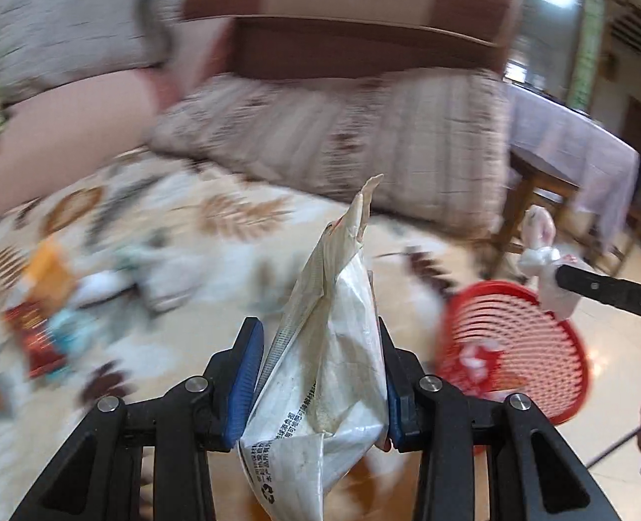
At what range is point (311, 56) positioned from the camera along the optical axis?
637 millimetres

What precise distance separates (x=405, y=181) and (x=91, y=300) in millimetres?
447

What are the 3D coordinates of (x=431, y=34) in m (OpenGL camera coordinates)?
(0.221, 0.436, -0.445)

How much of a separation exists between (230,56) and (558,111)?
5.240ft

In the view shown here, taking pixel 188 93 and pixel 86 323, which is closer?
pixel 86 323

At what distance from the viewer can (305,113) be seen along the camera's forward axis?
57.4cm

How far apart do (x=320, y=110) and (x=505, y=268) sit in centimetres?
105.2

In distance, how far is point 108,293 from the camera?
0.268 m

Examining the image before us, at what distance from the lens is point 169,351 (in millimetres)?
240

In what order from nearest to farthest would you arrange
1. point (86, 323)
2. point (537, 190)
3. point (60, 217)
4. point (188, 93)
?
1. point (86, 323)
2. point (60, 217)
3. point (188, 93)
4. point (537, 190)

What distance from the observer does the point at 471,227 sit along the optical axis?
427mm

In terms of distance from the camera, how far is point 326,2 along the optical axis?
0.503 meters

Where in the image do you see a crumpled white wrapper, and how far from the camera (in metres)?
(326, 392), 0.082 metres

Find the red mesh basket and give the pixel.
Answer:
(514,348)

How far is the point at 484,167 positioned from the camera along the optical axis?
40.5cm

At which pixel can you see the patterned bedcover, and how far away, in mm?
(141, 224), 378 mm

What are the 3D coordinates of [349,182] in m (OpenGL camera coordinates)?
(0.047, 0.125, -0.478)

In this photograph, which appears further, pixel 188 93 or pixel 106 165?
pixel 188 93

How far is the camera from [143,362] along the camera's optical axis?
22.5 cm

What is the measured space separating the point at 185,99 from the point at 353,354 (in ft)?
2.600
